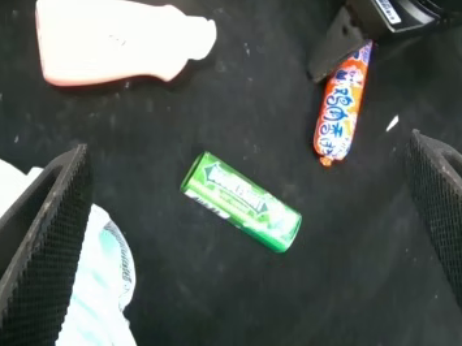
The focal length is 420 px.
**Question:** What's the actual width across the pink bottle at (111, 39), in millimetres?
**Answer:** 46 millimetres

**Question:** how far away is the pink bottle at (111, 39) from the camera in this shot
Report lengths in millimetres.
**Answer:** 252 millimetres

**Question:** Actual length of the pink bottle at (111, 39), please. Report lengths in millimetres.
**Answer:** 115 millimetres

